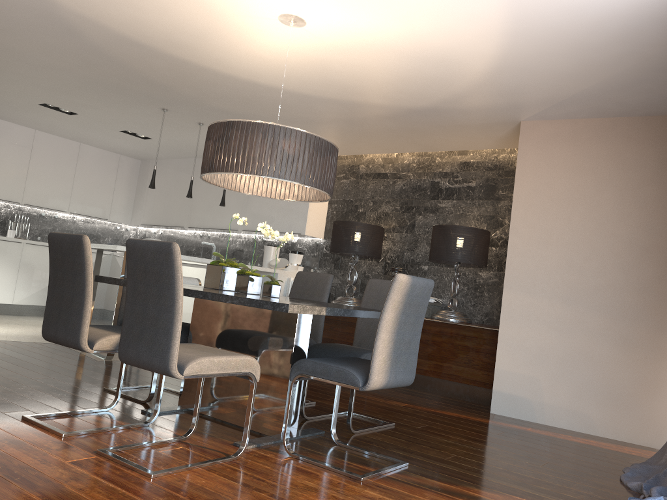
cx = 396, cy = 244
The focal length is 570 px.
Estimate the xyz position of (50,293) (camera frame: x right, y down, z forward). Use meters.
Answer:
(-1.79, 0.26, 2.96)

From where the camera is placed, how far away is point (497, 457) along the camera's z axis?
11.0ft

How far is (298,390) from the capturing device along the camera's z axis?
3179 millimetres

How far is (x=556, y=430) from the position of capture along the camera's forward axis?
4.35 m

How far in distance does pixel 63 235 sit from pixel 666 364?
157 inches

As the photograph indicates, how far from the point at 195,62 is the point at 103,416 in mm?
2768

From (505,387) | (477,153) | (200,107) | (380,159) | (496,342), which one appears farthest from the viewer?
(380,159)

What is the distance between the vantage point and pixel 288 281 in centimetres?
676

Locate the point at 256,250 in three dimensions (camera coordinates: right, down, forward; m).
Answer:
(-1.91, 0.09, 7.85)

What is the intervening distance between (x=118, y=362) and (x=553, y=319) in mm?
3686

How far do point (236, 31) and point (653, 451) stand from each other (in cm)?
410

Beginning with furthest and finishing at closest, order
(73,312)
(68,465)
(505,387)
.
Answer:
(505,387) > (73,312) > (68,465)

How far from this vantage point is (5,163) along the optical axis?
295 inches

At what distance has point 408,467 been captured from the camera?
293cm

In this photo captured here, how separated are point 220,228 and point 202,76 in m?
3.30

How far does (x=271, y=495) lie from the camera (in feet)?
7.55

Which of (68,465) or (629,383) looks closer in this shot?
(68,465)

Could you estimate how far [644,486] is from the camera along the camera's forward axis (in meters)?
2.93

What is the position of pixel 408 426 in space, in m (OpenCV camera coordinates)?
(0.08, 1.23, 3.85)

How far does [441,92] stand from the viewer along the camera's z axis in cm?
454

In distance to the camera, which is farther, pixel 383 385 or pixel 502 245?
pixel 502 245

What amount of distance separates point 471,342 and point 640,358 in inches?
58.2
